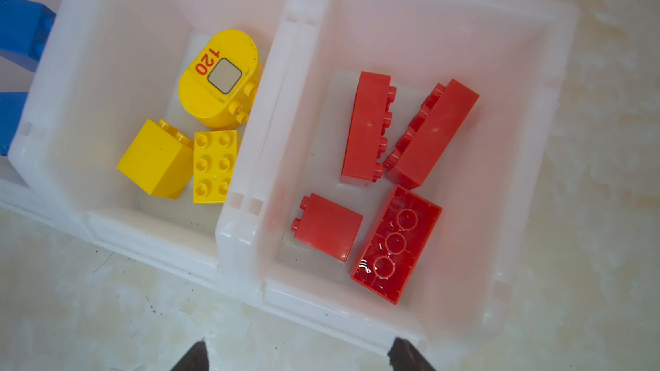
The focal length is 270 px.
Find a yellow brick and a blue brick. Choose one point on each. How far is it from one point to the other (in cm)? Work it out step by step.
Yellow brick: pixel (156, 162), depth ≈ 17.9 cm
Blue brick: pixel (17, 22), depth ≈ 16.3 cm
Difference across the image ≈ 10.8 cm
Depth difference = 17.9 - 16.3 = 1.6 cm
Distance = √(difference across the image² + depth difference²) = √(10.8² + 1.6²) = 10.9 cm
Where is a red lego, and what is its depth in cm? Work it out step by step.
Position in the image: (404, 227)
Edges: (372, 290), (420, 196)
Span in the image = √((420 - 372)² + (290 - 196)²) = 106 px
Physical span ≈ 6.4 cm
Depth = focal length · physical span / span in the image = 270 · 6.4 / 106 = 16.3 cm
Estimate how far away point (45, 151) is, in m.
0.138
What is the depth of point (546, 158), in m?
0.189
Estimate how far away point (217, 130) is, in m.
0.203
